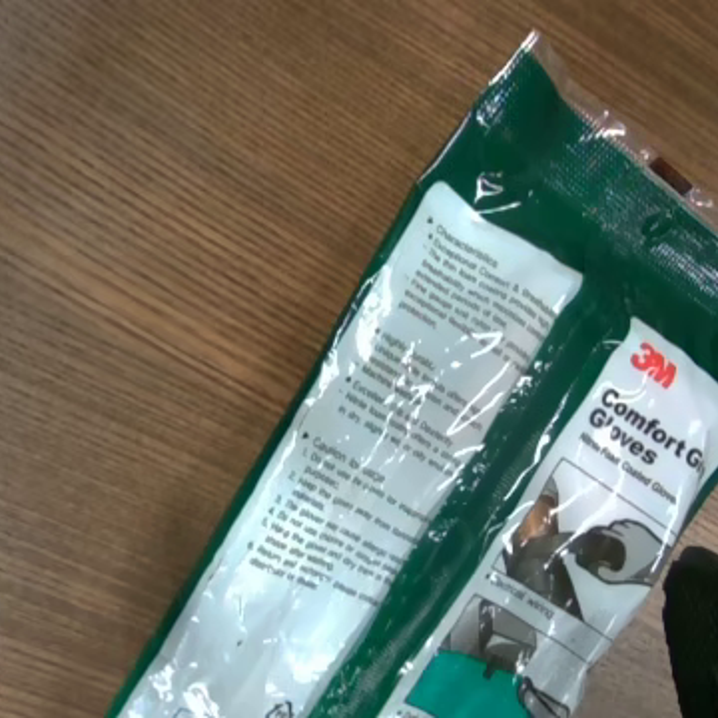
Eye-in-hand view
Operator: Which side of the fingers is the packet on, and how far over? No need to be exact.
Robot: Estimate: 6 cm to the right.
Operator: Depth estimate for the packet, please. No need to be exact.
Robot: Estimated at 19 cm.
